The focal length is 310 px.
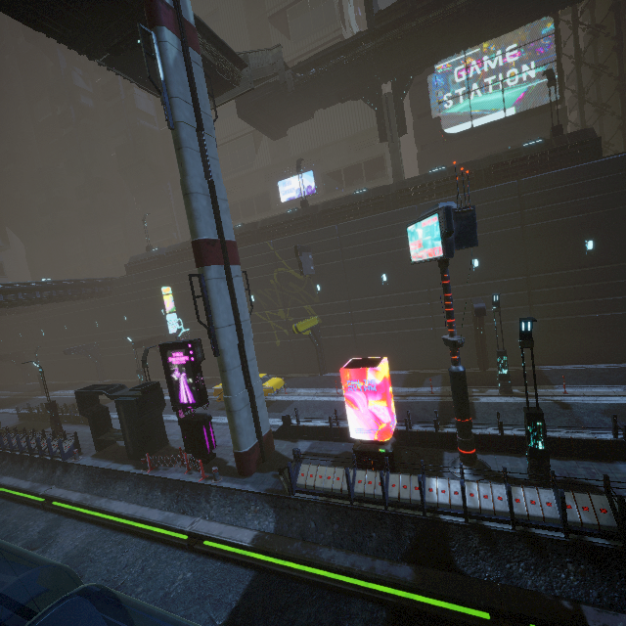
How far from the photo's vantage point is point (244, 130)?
4312cm

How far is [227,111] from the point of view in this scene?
44.0 meters

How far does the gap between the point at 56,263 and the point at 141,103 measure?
130 ft

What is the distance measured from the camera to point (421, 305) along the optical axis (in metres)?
22.8

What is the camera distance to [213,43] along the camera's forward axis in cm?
1638

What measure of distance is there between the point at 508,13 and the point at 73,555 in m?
37.8

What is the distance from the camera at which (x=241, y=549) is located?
1077cm

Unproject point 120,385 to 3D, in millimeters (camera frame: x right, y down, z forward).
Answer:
(-11159, 4231, 18172)

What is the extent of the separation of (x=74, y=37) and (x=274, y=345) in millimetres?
22179

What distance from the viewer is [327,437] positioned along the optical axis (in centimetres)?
1538

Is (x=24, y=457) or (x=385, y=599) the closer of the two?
(x=385, y=599)

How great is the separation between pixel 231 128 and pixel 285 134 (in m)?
17.6

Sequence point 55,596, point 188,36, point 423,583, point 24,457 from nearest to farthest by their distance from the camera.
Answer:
point 423,583 < point 55,596 < point 188,36 < point 24,457

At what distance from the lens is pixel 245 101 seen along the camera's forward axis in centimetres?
2608

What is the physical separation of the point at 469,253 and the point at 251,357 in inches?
637

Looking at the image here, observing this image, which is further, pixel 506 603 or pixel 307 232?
pixel 307 232

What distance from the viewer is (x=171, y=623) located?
29.2 feet

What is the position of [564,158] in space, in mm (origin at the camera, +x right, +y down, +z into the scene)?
(15038, -9198, 18688)

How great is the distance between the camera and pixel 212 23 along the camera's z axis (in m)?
42.8

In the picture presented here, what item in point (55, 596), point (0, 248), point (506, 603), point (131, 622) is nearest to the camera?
point (506, 603)

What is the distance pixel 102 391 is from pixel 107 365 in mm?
25957

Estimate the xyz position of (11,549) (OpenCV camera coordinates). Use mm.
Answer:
(-12623, 9882, 13094)

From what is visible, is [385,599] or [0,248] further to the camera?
[0,248]
